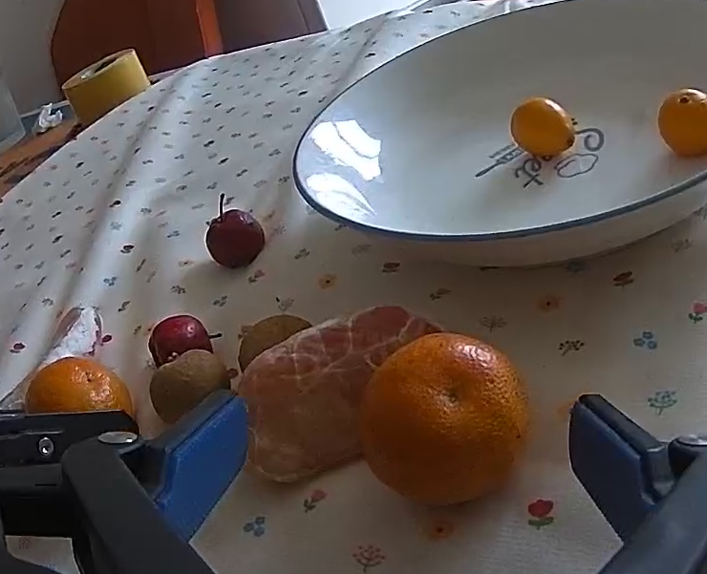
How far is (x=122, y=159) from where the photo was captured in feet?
1.66

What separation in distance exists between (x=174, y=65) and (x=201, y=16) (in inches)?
4.93

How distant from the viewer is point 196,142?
1.551ft

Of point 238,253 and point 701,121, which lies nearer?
point 701,121

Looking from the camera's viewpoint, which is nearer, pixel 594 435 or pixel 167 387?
pixel 594 435

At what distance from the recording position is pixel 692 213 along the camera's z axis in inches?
8.75

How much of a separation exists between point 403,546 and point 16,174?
596mm

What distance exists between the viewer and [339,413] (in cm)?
20.0

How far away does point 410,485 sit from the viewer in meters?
0.17

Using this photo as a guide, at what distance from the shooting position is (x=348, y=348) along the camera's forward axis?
20.4 centimetres

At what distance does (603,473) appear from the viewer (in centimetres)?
10.9

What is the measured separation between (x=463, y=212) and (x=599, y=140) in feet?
0.22

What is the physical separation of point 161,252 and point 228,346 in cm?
9.9

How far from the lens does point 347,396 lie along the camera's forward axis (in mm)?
201

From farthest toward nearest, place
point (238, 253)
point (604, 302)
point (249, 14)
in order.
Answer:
point (249, 14), point (238, 253), point (604, 302)

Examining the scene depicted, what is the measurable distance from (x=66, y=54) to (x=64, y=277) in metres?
1.14

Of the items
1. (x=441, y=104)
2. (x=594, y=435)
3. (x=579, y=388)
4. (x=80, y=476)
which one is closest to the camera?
(x=80, y=476)

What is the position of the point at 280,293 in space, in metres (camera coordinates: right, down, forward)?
(-0.029, 0.003, 0.284)

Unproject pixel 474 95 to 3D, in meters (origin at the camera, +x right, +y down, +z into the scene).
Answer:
(0.059, -0.094, 0.337)

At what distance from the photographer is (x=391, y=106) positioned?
1.092 ft

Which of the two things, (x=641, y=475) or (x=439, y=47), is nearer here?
(x=641, y=475)

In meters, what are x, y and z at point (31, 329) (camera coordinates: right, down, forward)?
(-0.163, 0.023, 0.333)

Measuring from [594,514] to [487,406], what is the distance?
1.49 inches
